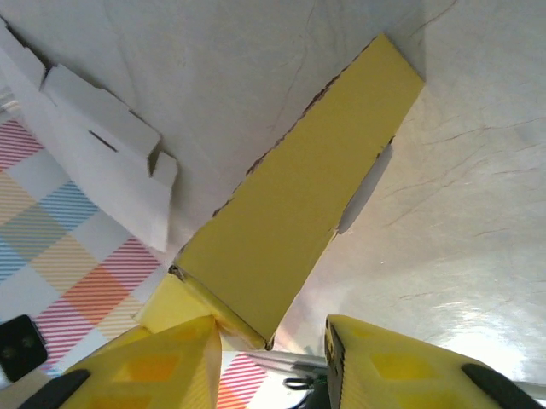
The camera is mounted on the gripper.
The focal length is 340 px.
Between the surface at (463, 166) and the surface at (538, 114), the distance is 4 cm.
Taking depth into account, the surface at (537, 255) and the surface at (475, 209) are 4 cm apart.
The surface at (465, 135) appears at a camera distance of 15 cm.
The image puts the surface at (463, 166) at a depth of 16 cm.
